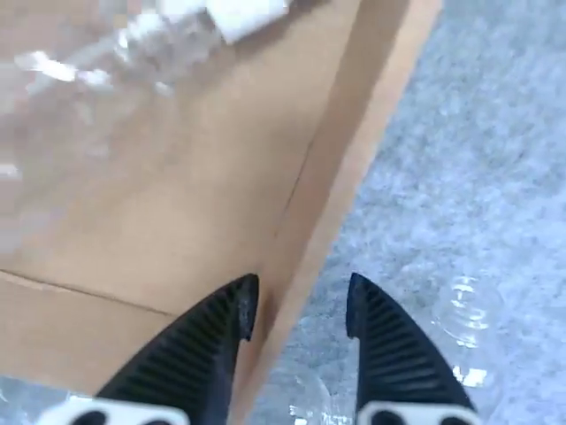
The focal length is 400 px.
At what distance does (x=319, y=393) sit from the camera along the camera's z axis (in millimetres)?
180

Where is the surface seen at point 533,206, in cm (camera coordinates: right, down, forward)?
(7.9, -0.2, 13.1)

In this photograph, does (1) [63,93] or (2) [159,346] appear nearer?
(2) [159,346]

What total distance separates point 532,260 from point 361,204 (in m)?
0.065

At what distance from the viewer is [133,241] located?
5.62 inches

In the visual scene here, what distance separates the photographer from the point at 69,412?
0.069 meters

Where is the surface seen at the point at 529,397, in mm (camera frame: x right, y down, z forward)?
(104, 81, 175)

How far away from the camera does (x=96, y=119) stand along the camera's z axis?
4.81 inches

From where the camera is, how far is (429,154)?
124mm

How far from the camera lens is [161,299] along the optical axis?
15.4 cm

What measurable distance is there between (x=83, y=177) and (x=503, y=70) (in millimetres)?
132

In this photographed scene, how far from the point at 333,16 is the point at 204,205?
70mm

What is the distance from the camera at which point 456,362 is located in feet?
0.546

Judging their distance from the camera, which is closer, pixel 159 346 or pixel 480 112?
pixel 159 346

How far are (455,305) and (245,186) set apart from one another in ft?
0.299

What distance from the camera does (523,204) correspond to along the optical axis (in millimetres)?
131

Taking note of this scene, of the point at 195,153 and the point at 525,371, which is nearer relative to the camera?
the point at 195,153

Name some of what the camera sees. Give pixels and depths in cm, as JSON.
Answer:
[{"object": "cardboard box", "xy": [340, 150], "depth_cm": 9.0}]
